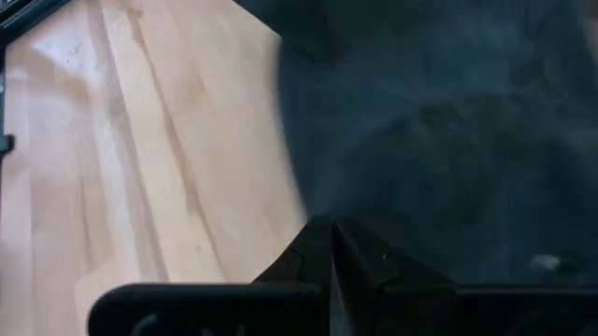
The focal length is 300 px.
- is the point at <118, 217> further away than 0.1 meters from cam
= yes
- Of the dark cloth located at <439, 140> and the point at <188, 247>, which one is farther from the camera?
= point at <188, 247>
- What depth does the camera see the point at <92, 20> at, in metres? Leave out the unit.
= 0.444
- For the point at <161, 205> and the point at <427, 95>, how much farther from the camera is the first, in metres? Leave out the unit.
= 0.051
